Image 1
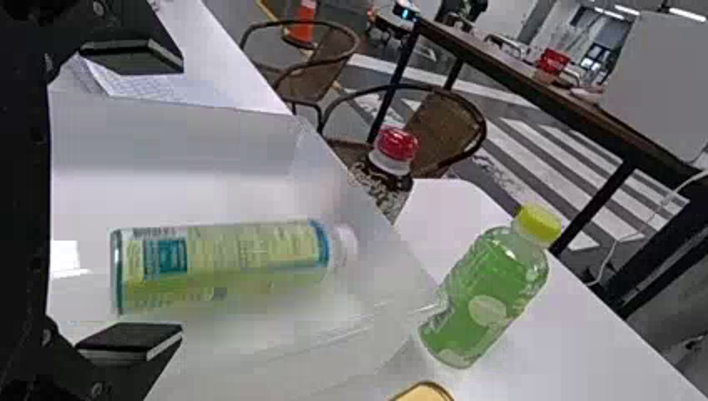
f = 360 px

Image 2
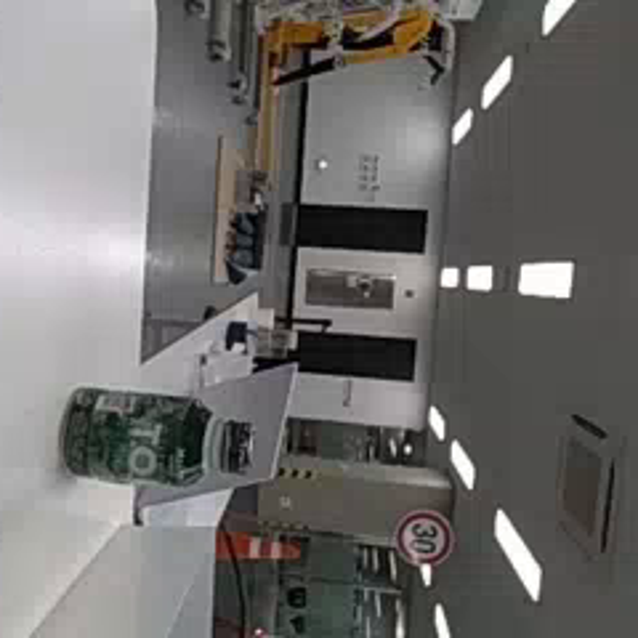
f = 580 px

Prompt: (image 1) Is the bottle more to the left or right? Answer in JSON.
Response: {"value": "right"}

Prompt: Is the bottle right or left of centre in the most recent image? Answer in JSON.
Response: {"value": "left"}

